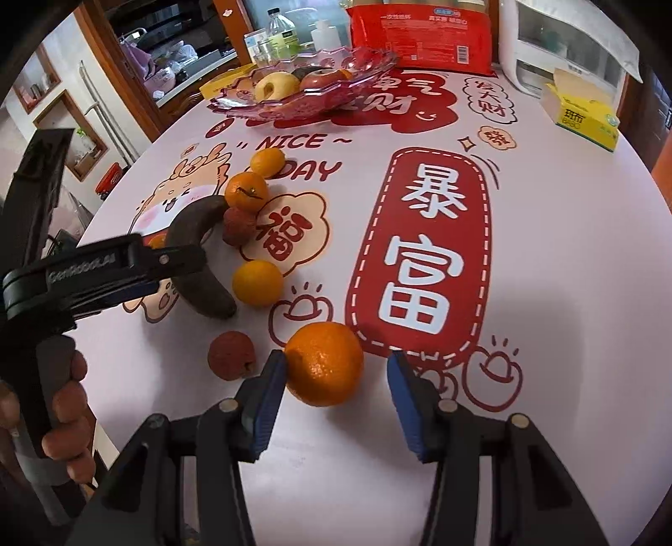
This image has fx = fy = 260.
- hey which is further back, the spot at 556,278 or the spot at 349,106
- The spot at 349,106.
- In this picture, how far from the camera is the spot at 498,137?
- Roughly 0.219 m.
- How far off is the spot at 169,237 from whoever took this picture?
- Roughly 0.174 m.
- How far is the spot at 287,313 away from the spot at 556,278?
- Roughly 0.203 m.
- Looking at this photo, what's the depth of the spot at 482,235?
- Roughly 0.169 m.
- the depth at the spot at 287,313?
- Roughly 0.172 m.
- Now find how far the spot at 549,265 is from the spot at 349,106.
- Roughly 0.313 m.
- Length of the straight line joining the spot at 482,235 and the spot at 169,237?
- Roughly 0.246 m.
